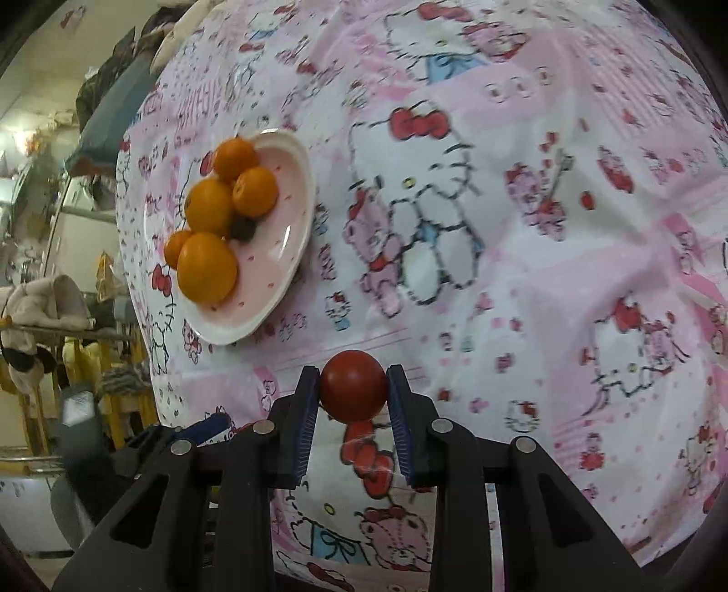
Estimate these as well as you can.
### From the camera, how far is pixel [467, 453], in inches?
Roughly 2.5 in.

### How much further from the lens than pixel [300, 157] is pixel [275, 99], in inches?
Roughly 1.7 in.

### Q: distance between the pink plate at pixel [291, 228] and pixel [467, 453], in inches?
Roughly 7.9 in.

